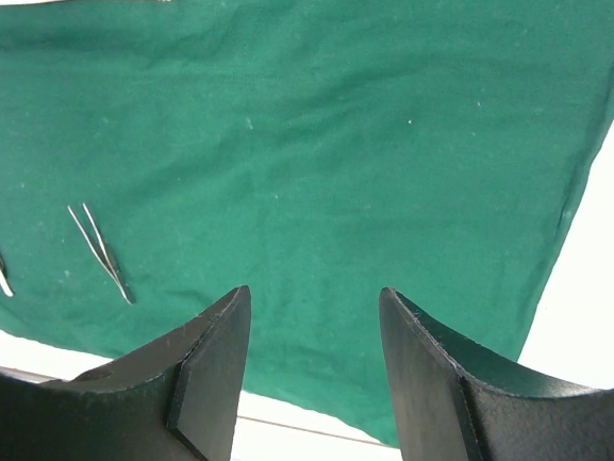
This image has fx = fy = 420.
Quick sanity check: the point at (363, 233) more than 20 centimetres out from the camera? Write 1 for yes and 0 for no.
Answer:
1
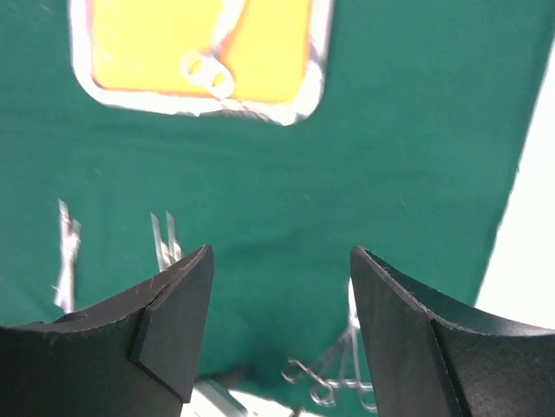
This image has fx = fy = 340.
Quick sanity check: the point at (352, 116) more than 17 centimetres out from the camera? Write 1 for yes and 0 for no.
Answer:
1
